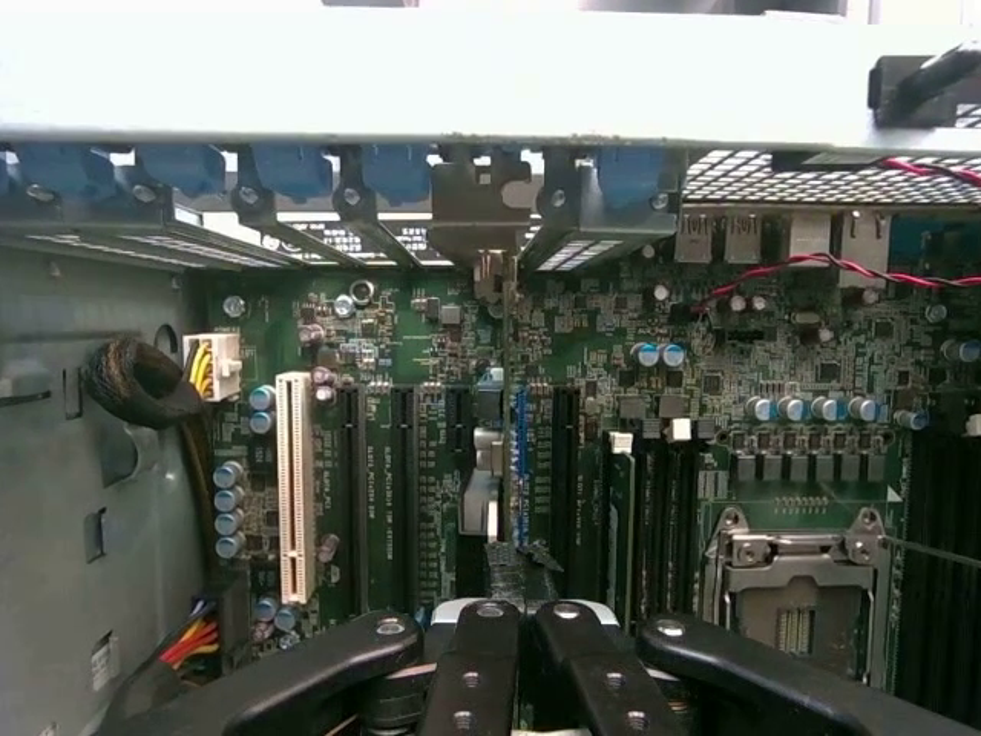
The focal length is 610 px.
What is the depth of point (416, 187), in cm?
11.2
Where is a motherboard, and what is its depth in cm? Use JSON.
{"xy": [685, 448], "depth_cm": 22.8}
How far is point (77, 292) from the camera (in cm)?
16.4
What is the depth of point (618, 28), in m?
0.08
